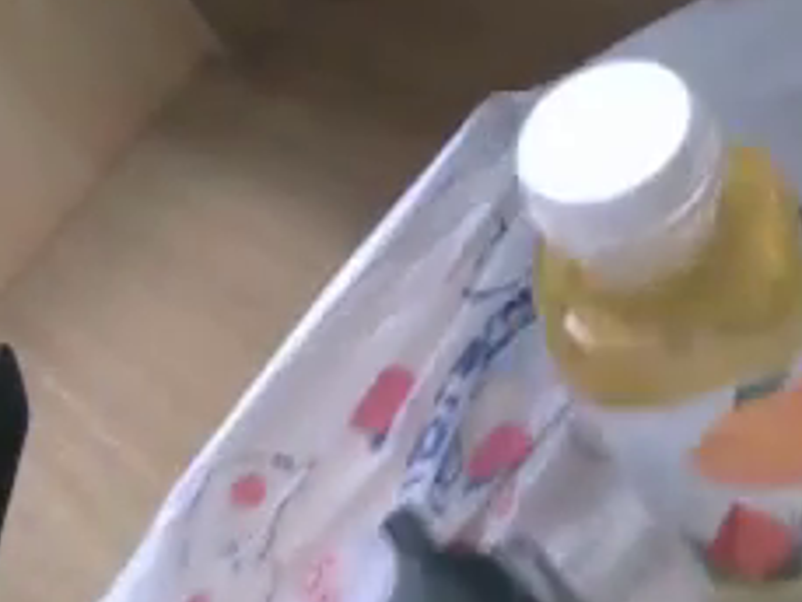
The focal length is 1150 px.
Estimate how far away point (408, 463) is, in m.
0.379
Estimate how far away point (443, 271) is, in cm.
37.3
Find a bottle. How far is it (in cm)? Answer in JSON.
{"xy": [677, 285], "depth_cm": 23.4}
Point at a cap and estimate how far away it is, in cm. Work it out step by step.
Location: (614, 138)
Endpoints: (526, 198), (701, 110)
Span in pixels = sqrt((701 - 526)**2 + (198 - 110)**2) = 196 px
Actual span ~ 3.7 cm
Distance = focal length * actual span / span in pixels = 1150 * 3.7 / 196 = 21.7 cm
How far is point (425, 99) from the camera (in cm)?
53.9
